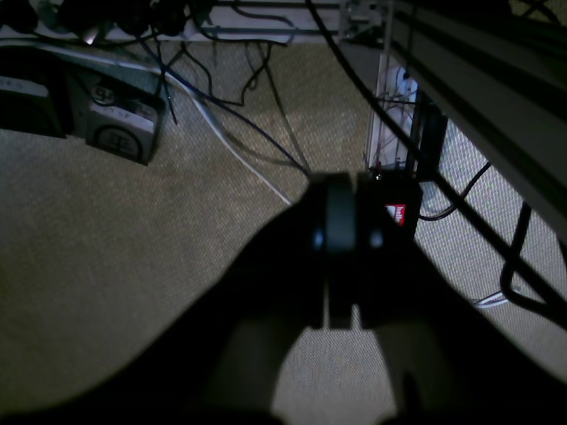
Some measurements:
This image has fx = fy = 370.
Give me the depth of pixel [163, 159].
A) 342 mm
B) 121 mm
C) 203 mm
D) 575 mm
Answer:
D)
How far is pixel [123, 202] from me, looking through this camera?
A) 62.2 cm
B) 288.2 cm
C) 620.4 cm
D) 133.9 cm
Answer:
A)
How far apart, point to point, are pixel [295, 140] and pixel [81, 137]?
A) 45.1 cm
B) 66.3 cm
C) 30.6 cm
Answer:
C)
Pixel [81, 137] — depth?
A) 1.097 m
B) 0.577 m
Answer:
B)
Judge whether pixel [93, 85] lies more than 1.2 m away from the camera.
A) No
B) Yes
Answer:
A)
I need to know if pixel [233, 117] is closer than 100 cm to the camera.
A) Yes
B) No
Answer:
A)
